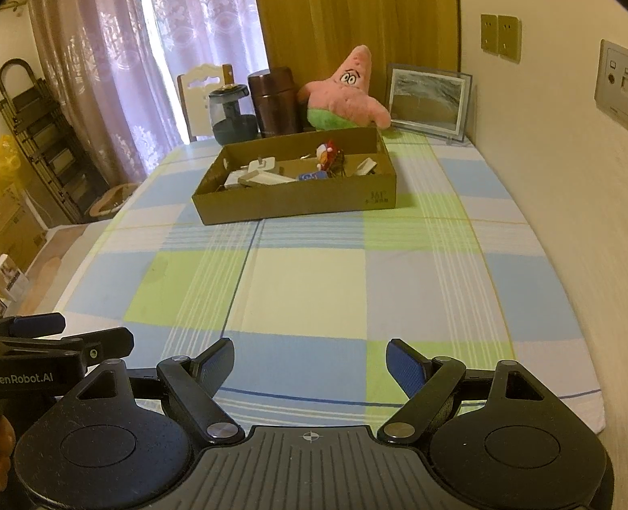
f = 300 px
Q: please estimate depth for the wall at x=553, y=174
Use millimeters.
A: The wall at x=553, y=174 sits about 331 mm away.
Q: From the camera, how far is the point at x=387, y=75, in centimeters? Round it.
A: 66 cm or so.
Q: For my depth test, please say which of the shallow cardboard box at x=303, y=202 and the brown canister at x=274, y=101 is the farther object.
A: The brown canister sits farther back.
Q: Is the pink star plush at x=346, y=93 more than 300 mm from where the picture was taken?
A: yes
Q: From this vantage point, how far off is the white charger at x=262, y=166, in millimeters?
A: Estimated at 580 mm.
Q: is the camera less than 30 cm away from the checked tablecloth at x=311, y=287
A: no
